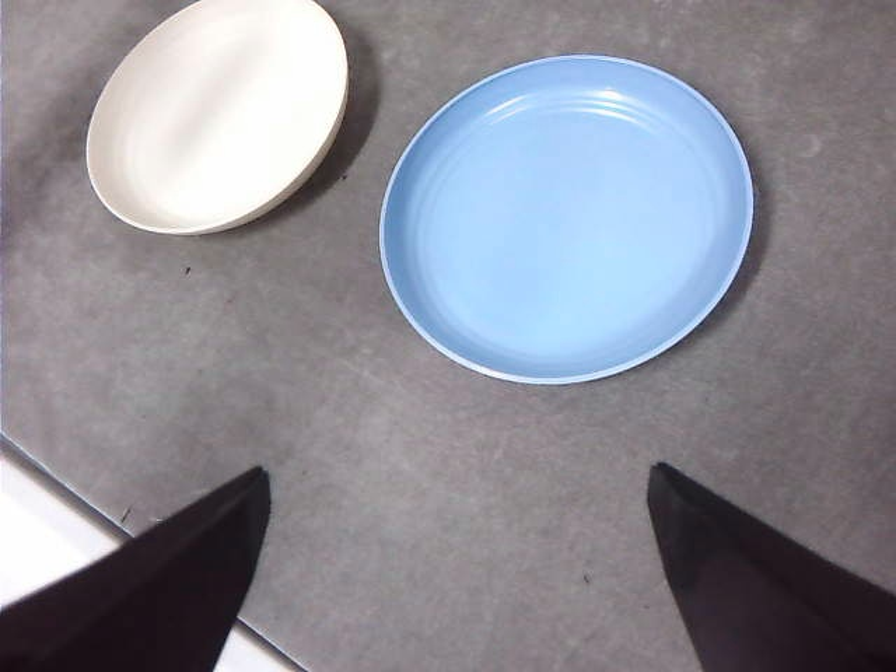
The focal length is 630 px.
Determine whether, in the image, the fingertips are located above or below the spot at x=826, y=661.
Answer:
In the image, the fingertips are above the spot at x=826, y=661.
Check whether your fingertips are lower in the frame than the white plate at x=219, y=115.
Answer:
Yes.
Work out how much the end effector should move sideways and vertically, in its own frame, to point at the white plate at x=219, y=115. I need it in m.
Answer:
Aligning the claw with the white plate at x=219, y=115 in the end effector's frame takes 0.171 m to the left and 0.054 m up.
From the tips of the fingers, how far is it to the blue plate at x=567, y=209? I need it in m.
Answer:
Right now, the blue plate at x=567, y=209 is 0.268 m from the gripper tips.
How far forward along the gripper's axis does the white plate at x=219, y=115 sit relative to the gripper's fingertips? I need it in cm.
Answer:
Along the tool axis, the white plate at x=219, y=115 sits beyond the tool tip by 37.5 cm.
